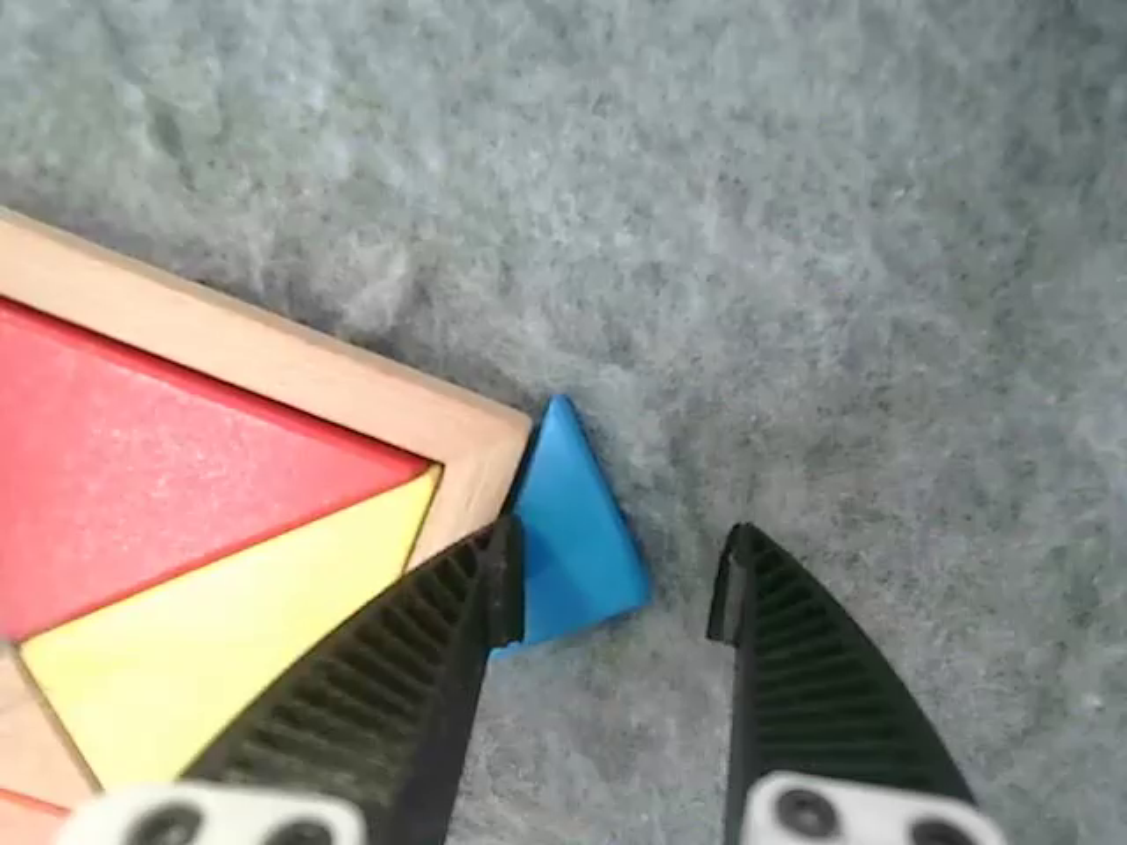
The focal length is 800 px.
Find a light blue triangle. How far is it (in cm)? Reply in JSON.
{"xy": [571, 532], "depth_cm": 12.0}
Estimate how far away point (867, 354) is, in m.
0.124
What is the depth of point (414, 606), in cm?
10.2
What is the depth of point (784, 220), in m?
0.119
